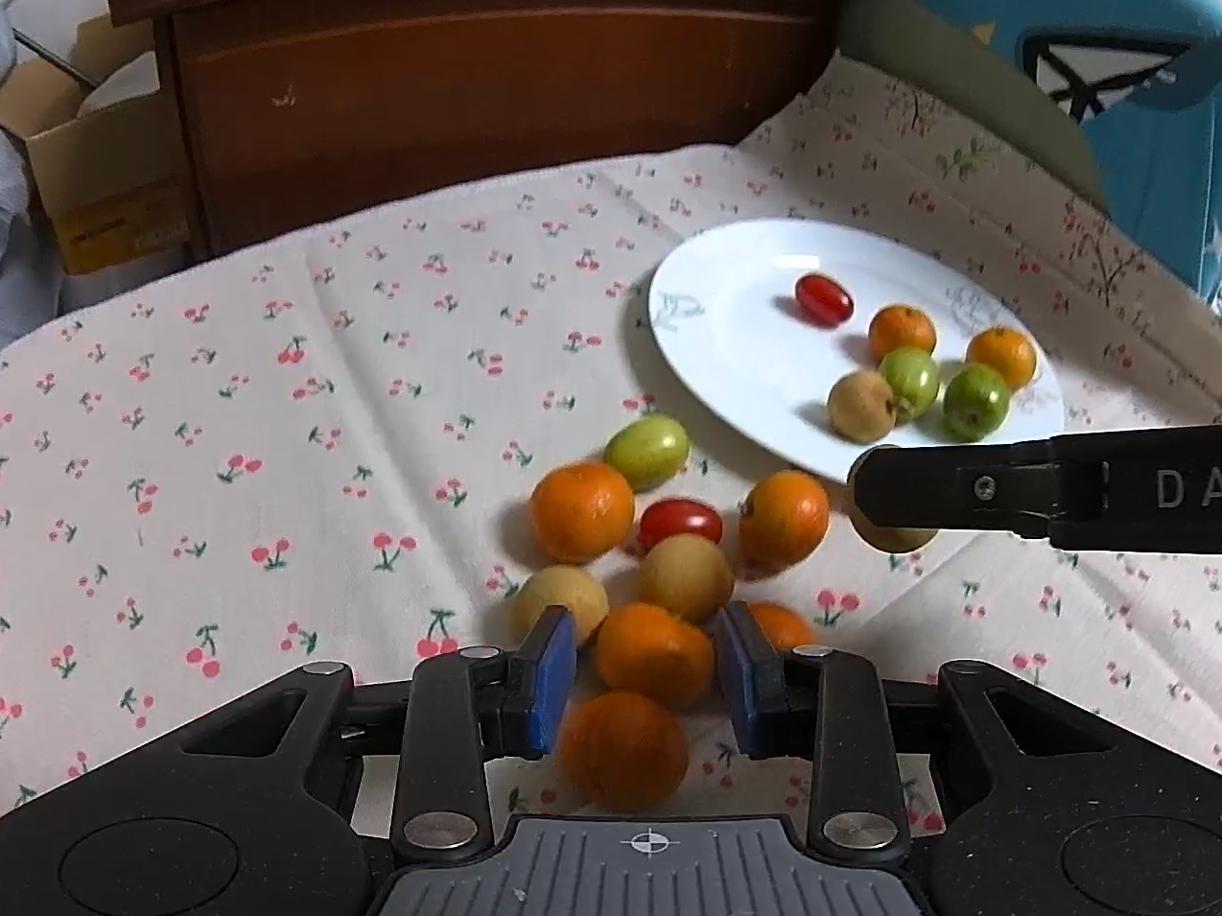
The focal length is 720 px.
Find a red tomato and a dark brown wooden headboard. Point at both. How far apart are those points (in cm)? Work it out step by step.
Red tomato: pixel (823, 298), depth: about 33.2 cm
Dark brown wooden headboard: pixel (364, 65), depth: about 34.7 cm
Gap across the image: about 28.9 cm
Depth gap = 34.7 - 33.2 = 1.5 cm
Total distance = sqrt(gap across the image^2 + depth gap^2) = sqrt(28.9^2 + 1.5^2) = 28.9 cm
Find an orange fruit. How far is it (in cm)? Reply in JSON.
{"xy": [621, 749], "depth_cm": 16.2}
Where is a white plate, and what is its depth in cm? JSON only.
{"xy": [733, 334], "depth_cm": 31.9}
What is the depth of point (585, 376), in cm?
29.6
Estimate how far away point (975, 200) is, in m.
0.395
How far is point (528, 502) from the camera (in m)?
0.225
